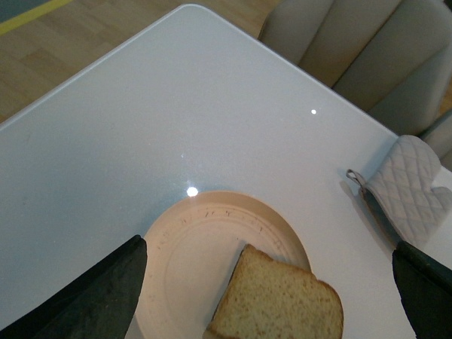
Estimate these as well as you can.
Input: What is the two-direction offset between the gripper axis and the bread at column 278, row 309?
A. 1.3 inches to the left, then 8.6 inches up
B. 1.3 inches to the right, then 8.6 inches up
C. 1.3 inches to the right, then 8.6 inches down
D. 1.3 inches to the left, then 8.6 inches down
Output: C
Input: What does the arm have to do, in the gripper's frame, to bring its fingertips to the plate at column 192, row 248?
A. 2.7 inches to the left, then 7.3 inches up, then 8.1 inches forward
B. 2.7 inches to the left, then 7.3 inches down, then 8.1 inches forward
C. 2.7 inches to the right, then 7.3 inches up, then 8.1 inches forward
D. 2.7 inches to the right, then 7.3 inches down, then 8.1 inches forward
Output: B
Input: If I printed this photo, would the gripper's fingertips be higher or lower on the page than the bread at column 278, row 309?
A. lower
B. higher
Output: B
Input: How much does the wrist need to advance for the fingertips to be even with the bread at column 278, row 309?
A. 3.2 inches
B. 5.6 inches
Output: B
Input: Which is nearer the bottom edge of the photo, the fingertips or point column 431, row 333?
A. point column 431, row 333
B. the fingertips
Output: A
